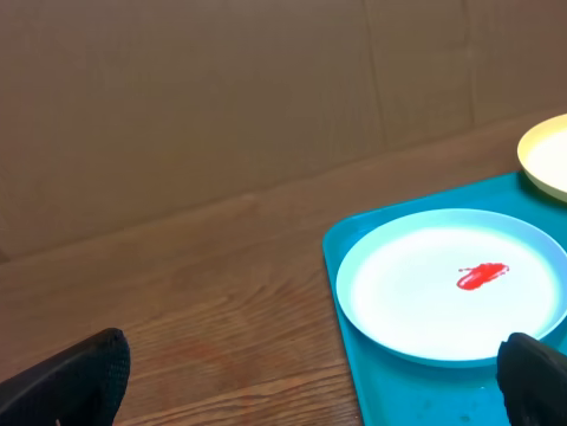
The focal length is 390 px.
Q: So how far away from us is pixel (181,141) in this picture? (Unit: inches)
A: The depth is 23.1 inches.
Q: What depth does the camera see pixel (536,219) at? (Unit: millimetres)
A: It's about 357 millimetres away.
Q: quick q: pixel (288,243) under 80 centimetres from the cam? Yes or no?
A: Yes
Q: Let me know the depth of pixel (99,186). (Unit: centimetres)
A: Roughly 61.3 centimetres from the viewpoint.
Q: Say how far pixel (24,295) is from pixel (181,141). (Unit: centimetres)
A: approx 29.6 centimetres
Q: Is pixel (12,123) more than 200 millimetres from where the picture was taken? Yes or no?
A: Yes
